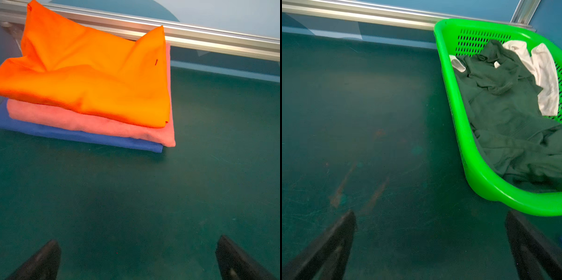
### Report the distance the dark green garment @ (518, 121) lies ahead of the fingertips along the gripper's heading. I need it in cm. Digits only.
17.3

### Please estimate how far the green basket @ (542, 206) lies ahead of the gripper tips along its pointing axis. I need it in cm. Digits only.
3.1

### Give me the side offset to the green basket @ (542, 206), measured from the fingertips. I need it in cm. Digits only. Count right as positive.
10.0

